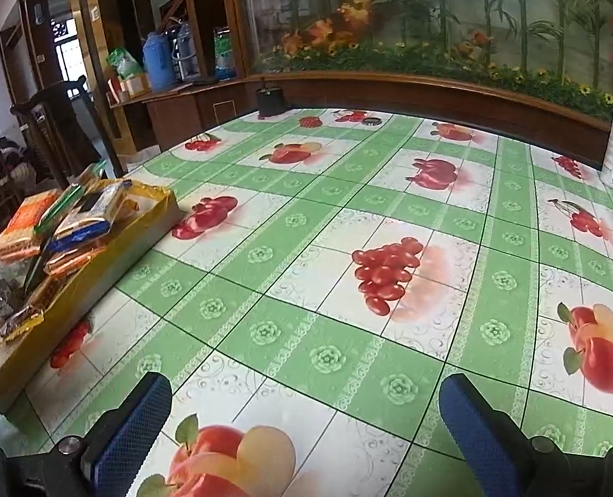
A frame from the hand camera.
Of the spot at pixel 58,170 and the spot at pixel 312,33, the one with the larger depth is the spot at pixel 312,33.
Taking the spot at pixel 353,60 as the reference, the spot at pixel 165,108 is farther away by 33.8cm.
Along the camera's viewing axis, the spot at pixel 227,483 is 13.8cm out.
